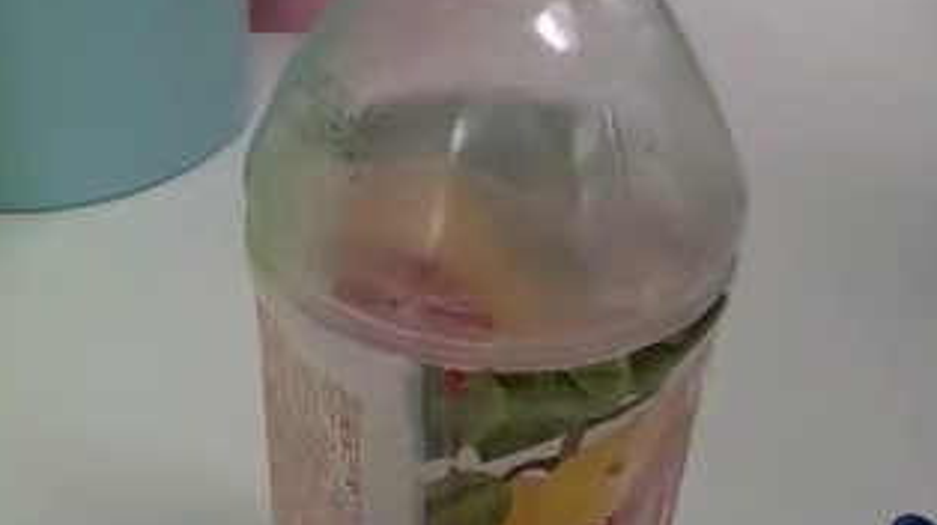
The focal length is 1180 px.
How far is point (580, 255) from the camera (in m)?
0.133
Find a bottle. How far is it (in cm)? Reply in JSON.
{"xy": [496, 299], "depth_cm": 13.4}
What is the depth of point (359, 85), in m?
0.135
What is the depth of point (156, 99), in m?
0.396
